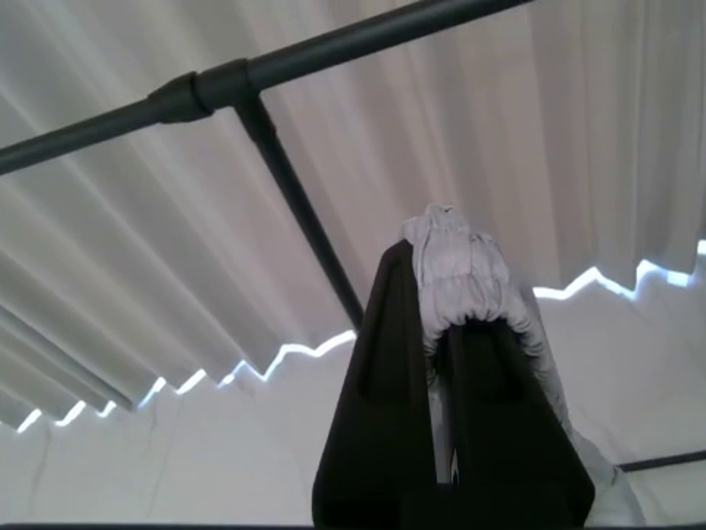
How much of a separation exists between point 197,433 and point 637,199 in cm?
149.5

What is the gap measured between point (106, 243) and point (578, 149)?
1263 millimetres

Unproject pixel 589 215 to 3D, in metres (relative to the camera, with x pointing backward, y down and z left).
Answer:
(-1.285, -0.137, -0.661)

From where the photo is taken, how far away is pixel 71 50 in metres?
0.989

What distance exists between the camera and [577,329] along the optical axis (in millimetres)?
1362

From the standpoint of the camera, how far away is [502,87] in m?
1.041

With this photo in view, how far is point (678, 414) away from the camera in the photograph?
3.642 ft

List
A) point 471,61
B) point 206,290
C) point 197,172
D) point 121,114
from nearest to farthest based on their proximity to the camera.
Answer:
point 121,114 < point 471,61 < point 197,172 < point 206,290

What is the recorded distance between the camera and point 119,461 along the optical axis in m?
1.602

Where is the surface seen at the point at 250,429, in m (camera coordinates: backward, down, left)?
(-1.519, 0.520, 0.319)

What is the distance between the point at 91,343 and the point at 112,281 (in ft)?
1.004

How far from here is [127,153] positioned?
1167 mm

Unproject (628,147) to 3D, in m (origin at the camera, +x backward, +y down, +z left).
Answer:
(-1.108, -0.284, -0.670)

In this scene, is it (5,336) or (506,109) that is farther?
(5,336)

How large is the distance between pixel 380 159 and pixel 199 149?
0.432 m

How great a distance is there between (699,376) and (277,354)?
1261mm

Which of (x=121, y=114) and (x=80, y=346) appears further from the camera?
(x=80, y=346)

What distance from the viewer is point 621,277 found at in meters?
1.372

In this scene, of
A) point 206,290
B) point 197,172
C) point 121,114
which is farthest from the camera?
point 206,290

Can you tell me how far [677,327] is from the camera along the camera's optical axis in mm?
1256

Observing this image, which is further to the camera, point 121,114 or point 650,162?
point 650,162

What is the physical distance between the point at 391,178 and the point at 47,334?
1176 millimetres

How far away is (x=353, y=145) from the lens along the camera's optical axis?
114.8 centimetres
